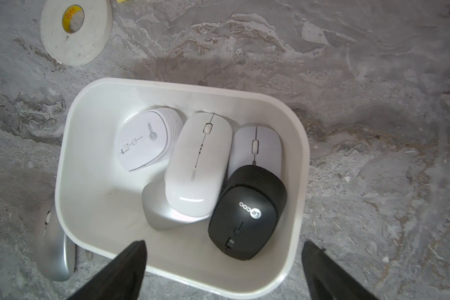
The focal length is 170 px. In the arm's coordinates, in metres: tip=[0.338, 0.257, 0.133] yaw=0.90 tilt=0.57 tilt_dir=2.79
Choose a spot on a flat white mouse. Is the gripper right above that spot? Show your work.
Flat white mouse: at (145, 139)
Going straight down, the gripper lands at: (238, 216)
Error right in the picture: about -0.116 m
Error up in the picture: about 0.072 m
Picture right, in the arm's axes = (cos(yaw), sin(yaw)) = (cos(0.90), sin(0.90)) = (0.622, 0.783)
Picture up, in the arm's axes = (-sin(yaw), cos(yaw)) = (-0.783, 0.622)
Move = error right * picture right + error up * picture up = -0.116 * (0.622, 0.783) + 0.072 * (-0.783, 0.622) = (-0.129, -0.046) m
Target = tip + move = (0.338, 0.257) + (-0.129, -0.046) = (0.209, 0.211) m
Length of the move = sqrt((-0.129)^2 + (-0.046)^2) = 0.137 m
Lined up (within 0.02 m)? 0.137 >= 0.02, so no
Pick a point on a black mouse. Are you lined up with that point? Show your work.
Black mouse: at (247, 213)
Going straight down, the gripper lands at: (238, 216)
Error right in the picture: about 0.008 m
Error up in the picture: about 0.003 m
Picture right, in the arm's axes = (cos(yaw), sin(yaw)) = (cos(0.90), sin(0.90)) = (0.622, 0.783)
Picture up, in the arm's axes = (-sin(yaw), cos(yaw)) = (-0.783, 0.622)
Move = error right * picture right + error up * picture up = 0.008 * (0.622, 0.783) + 0.003 * (-0.783, 0.622) = (0.003, 0.008) m
Target = tip + move = (0.338, 0.257) + (0.003, 0.008) = (0.341, 0.265) m
Length of the move = sqrt(0.003^2 + 0.008^2) = 0.009 m
Lined up (within 0.02 m)? 0.009 < 0.02, so yes
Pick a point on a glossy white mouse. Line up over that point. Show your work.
Glossy white mouse: at (197, 165)
Going straight down, the gripper lands at: (238, 216)
Error right in the picture: about -0.041 m
Error up in the picture: about 0.043 m
Picture right, in the arm's axes = (cos(yaw), sin(yaw)) = (cos(0.90), sin(0.90)) = (0.622, 0.783)
Picture up, in the arm's axes = (-sin(yaw), cos(yaw)) = (-0.783, 0.622)
Move = error right * picture right + error up * picture up = -0.041 * (0.622, 0.783) + 0.043 * (-0.783, 0.622) = (-0.059, -0.005) m
Target = tip + move = (0.338, 0.257) + (-0.059, -0.005) = (0.279, 0.252) m
Length of the move = sqrt((-0.059)^2 + (-0.005)^2) = 0.059 m
Lined up before moving (within 0.02 m)? 0.059 >= 0.02, so no
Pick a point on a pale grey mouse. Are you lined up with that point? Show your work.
Pale grey mouse: at (256, 144)
Going straight down, the gripper lands at: (238, 216)
Error right in the picture: about 0.015 m
Error up in the picture: about 0.066 m
Picture right, in the arm's axes = (cos(yaw), sin(yaw)) = (cos(0.90), sin(0.90)) = (0.622, 0.783)
Picture up, in the arm's axes = (-sin(yaw), cos(yaw)) = (-0.783, 0.622)
Move = error right * picture right + error up * picture up = 0.015 * (0.622, 0.783) + 0.066 * (-0.783, 0.622) = (-0.042, 0.053) m
Target = tip + move = (0.338, 0.257) + (-0.042, 0.053) = (0.296, 0.310) m
Length of the move = sqrt((-0.042)^2 + 0.053^2) = 0.068 m
Lined up (within 0.02 m)? 0.068 >= 0.02, so no
